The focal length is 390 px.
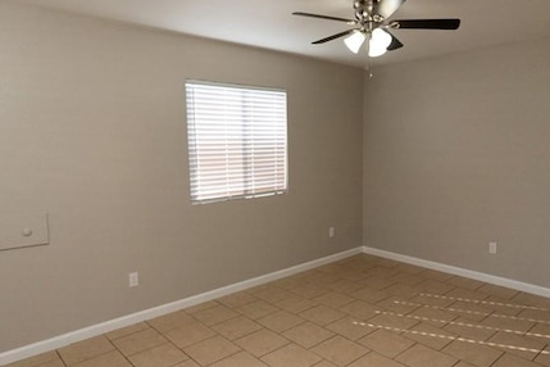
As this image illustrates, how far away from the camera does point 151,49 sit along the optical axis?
3.21 meters

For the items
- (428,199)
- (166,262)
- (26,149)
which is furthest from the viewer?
(428,199)

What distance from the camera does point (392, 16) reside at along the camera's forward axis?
9.28 feet

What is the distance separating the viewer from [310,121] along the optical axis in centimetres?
439

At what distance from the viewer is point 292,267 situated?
171 inches

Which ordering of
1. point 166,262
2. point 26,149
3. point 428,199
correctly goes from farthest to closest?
point 428,199 > point 166,262 > point 26,149

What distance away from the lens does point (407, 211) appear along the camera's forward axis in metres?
4.56

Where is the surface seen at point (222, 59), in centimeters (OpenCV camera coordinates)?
(-47, -113, 362)

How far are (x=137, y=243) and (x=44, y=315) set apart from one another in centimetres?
79

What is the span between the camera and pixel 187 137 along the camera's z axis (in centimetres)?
347

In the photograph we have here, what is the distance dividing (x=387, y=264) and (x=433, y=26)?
3.07m

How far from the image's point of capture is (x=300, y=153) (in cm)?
432

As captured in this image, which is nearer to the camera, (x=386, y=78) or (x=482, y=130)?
(x=482, y=130)

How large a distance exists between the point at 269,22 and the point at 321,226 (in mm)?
2442

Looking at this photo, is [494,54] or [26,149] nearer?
[26,149]

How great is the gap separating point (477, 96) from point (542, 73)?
1.96ft

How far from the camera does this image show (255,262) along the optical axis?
4021 millimetres

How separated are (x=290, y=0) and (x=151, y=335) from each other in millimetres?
2630

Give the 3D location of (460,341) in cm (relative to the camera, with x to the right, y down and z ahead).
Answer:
(138, 117, 278)

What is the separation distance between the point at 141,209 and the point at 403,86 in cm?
317

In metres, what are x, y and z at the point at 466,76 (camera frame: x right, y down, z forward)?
(1.97, -1.10, 3.93)

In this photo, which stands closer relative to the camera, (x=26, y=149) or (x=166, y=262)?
(x=26, y=149)

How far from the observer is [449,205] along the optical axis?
4166 mm
